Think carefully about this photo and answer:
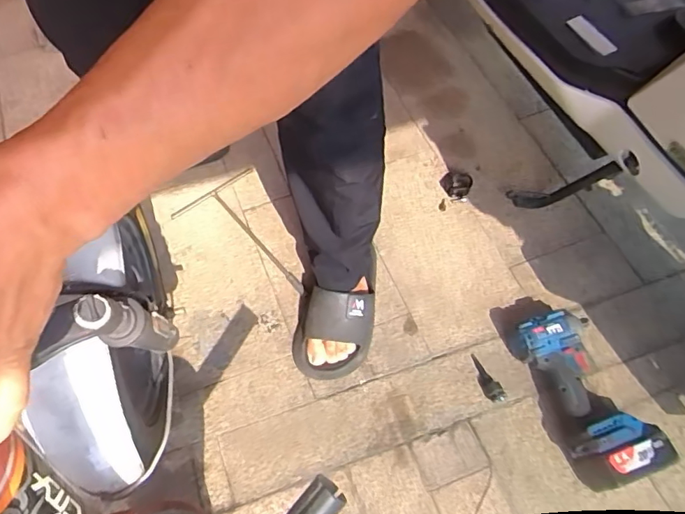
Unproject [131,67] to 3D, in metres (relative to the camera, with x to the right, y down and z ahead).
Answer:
(-0.085, -0.077, 0.202)

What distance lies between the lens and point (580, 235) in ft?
3.331

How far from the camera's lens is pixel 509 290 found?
36.35 inches

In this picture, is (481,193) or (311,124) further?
(481,193)

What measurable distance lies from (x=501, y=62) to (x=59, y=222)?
1.114m

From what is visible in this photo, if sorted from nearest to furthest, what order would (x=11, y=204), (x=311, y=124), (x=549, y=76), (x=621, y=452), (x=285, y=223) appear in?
(x=11, y=204) → (x=311, y=124) → (x=621, y=452) → (x=549, y=76) → (x=285, y=223)

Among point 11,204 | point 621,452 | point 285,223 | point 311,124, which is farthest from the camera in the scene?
point 285,223

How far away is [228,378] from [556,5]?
2.528 feet

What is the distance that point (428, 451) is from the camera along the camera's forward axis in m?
0.782

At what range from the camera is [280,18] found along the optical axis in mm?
194

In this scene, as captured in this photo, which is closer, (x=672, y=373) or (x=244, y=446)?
(x=244, y=446)

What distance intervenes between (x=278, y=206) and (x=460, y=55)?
1.865ft

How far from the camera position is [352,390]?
2.669 ft

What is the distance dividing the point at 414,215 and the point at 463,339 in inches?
9.88

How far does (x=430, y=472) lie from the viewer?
0.766 m

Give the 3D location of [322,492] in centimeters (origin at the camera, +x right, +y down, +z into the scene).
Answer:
(-1.6, 18.9, 40.9)

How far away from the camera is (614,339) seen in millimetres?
922

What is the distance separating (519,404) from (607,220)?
0.414 m

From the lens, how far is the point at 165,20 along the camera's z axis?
0.659ft

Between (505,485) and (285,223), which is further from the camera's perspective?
(285,223)

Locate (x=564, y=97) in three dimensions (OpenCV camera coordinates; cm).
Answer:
(35.0, -25.3, 83.9)

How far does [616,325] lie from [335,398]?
53.0 cm

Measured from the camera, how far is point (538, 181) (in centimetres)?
106.1
